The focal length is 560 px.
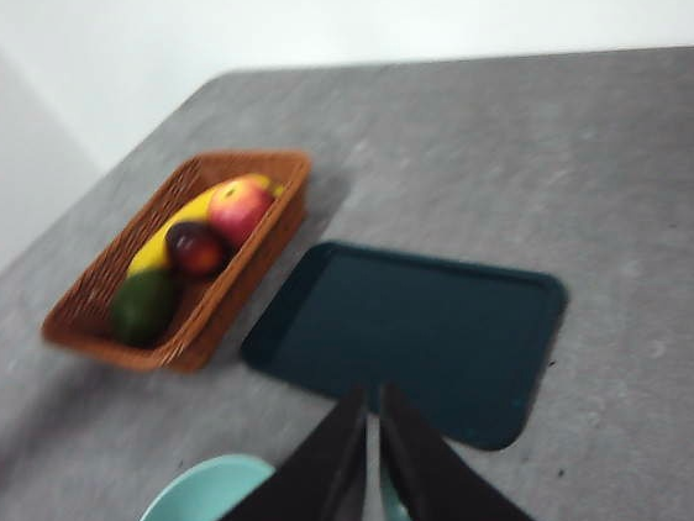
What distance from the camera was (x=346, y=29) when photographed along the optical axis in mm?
834

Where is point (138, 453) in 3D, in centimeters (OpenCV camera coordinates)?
(-17.9, 16.7, 48.8)

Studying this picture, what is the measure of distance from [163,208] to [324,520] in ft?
2.089

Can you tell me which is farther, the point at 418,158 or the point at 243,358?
the point at 418,158

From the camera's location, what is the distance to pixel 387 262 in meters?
0.541

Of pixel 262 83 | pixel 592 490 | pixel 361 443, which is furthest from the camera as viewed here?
pixel 262 83

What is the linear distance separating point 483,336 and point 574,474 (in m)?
0.124

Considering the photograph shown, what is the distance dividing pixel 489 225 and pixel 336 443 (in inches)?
18.34

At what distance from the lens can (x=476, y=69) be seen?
73.6 cm

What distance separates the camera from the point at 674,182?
0.491 metres

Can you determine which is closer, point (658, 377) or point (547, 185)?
point (658, 377)

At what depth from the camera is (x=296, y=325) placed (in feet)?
1.720

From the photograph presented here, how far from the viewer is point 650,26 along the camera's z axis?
0.626m

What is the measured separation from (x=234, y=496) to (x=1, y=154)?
1048 millimetres

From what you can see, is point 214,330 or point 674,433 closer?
point 674,433

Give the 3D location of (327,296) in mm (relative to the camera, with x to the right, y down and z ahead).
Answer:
(-18, 35, 536)

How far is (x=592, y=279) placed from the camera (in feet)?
1.479

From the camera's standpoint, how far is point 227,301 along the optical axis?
1.755ft

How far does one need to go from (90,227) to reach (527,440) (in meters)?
0.652

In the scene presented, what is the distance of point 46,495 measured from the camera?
1.610ft

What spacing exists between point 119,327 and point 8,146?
0.834 meters

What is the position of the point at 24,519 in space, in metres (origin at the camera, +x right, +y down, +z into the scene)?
(-0.273, 0.220, 0.481)

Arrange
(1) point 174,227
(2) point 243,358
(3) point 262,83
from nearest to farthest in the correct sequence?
1. (2) point 243,358
2. (1) point 174,227
3. (3) point 262,83
